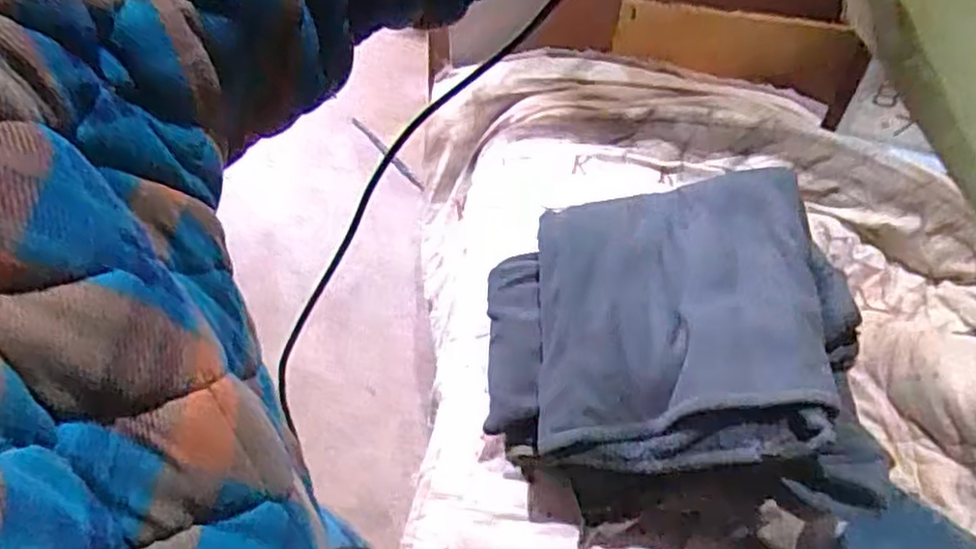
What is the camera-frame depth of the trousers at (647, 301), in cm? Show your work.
Opposite edges: (487, 315), (859, 315)
True size across the view ≈ 38.3 cm
Size in pixels = 859 - 487 = 372 px
Focal length ≈ 740 px
Distance from the camera = focal length × true size / size in pixels = 740 × 38.3 / 372 = 76.2 cm
